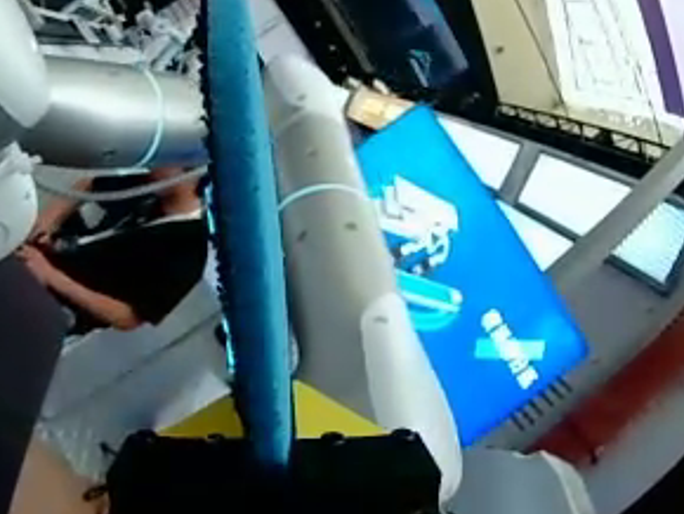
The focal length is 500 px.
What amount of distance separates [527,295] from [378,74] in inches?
217.45

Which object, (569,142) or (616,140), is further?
(569,142)

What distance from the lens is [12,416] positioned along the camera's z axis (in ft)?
2.040

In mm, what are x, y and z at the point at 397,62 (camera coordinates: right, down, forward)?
(796, -2594, 6354)

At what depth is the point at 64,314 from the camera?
37.40 inches

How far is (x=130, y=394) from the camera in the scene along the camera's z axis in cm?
227.1

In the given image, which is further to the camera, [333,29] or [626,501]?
[333,29]

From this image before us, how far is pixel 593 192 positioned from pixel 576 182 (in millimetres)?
197

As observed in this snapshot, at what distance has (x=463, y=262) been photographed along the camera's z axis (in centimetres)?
160.6

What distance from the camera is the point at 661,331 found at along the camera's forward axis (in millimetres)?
2225

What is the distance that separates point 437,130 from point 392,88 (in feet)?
17.477

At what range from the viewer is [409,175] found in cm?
161.0

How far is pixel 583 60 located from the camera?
4.858m

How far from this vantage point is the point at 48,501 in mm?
1397

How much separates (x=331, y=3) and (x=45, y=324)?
6.070 metres

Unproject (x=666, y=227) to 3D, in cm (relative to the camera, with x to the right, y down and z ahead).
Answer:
(199.2, -10.9, 258.4)

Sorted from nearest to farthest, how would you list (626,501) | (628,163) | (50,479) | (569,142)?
1. (50,479)
2. (626,501)
3. (628,163)
4. (569,142)

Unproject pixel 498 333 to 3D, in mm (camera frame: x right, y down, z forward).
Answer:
(525, 263, 1601)

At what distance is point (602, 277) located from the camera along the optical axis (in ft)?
9.103

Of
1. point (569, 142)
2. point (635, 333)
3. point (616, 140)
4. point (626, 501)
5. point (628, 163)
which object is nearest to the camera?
point (626, 501)

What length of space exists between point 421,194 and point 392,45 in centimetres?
530.7

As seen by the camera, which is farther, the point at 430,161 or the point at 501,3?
the point at 501,3

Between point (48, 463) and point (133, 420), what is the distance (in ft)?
2.265
